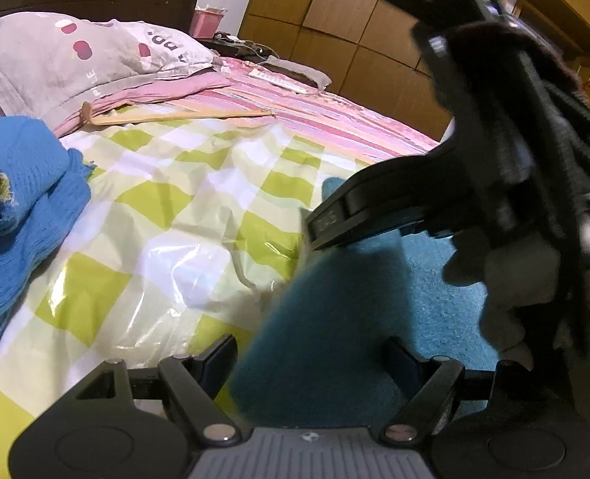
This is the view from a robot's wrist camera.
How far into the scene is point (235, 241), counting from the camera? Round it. 23cm
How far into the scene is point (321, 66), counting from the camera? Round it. 193cm
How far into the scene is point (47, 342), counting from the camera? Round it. 13cm
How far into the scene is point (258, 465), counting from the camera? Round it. 5cm
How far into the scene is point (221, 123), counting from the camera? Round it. 49cm
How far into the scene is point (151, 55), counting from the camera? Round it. 47cm
